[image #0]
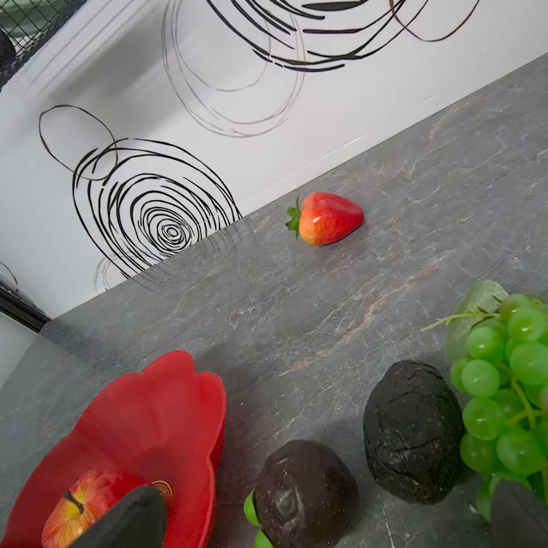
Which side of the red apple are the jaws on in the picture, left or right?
right
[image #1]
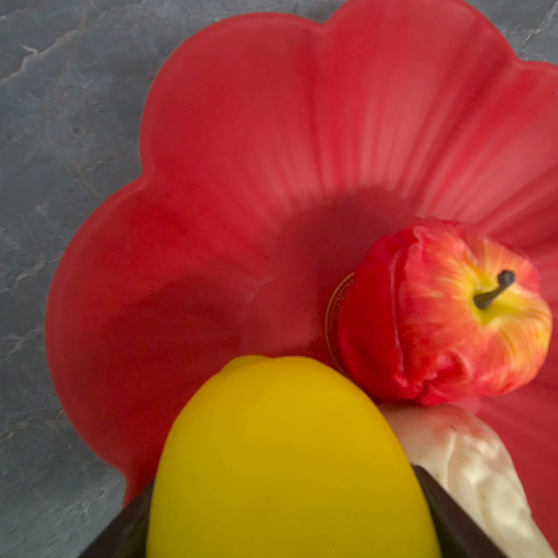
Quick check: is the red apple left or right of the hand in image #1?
right
